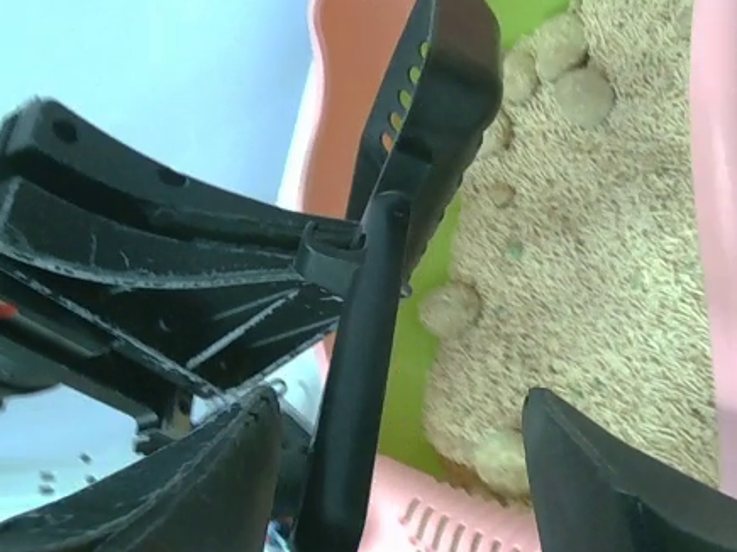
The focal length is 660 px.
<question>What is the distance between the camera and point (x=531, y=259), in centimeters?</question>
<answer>37.9cm.</answer>
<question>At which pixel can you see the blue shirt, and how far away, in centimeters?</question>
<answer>Not visible.</answer>
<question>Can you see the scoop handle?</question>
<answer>Yes.</answer>
